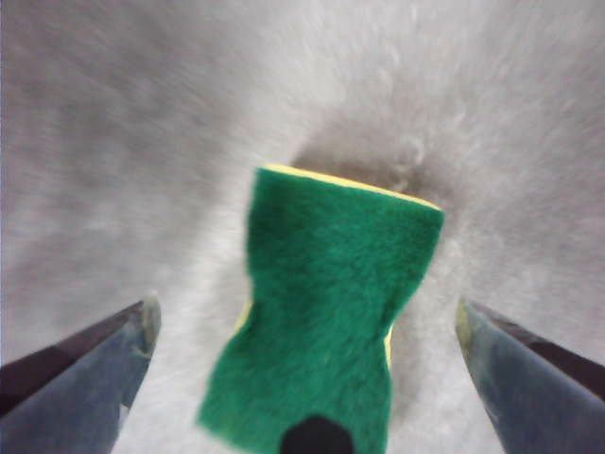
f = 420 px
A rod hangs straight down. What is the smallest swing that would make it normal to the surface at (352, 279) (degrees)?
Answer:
9
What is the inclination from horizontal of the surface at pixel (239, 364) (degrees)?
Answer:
20
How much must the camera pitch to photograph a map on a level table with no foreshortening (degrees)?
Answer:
8
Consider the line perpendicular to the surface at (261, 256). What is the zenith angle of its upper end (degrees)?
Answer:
18
